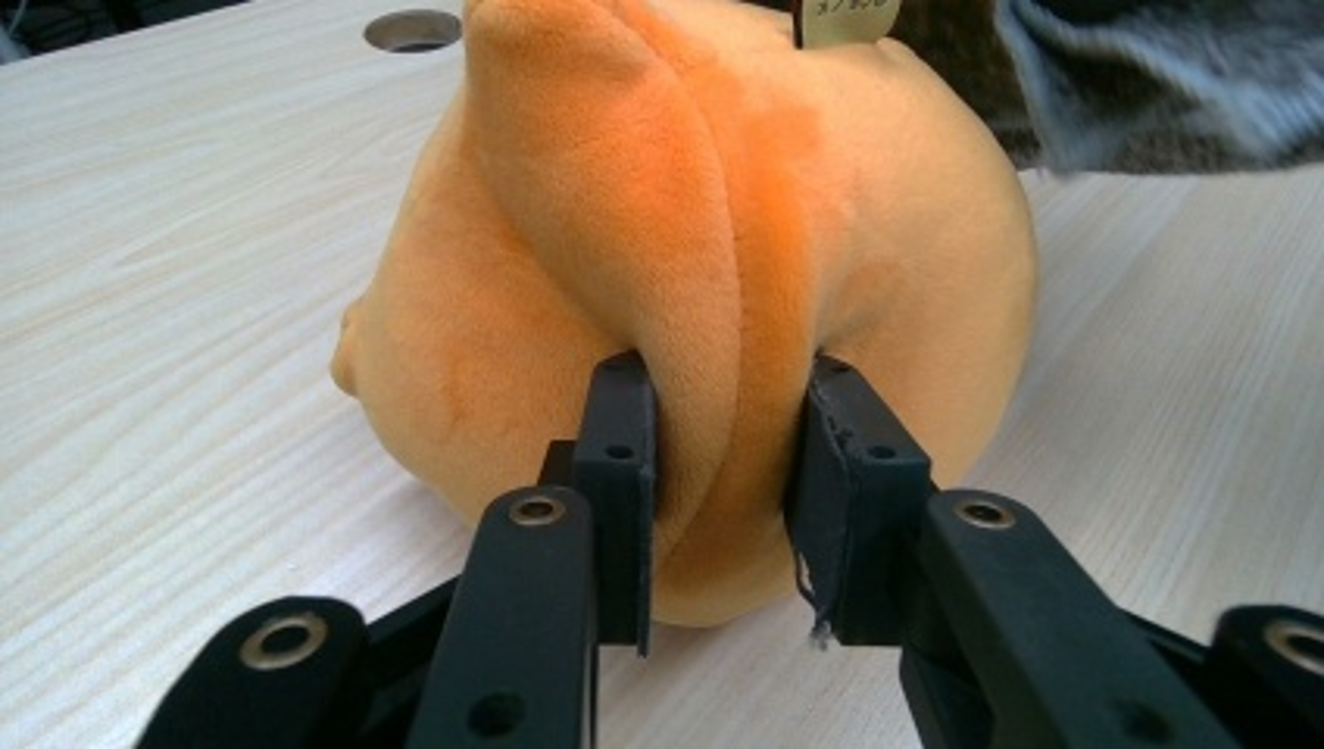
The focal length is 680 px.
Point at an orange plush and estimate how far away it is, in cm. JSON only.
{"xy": [713, 198], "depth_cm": 8.8}
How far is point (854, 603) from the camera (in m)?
0.079
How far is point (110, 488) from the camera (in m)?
0.172
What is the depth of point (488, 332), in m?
0.108
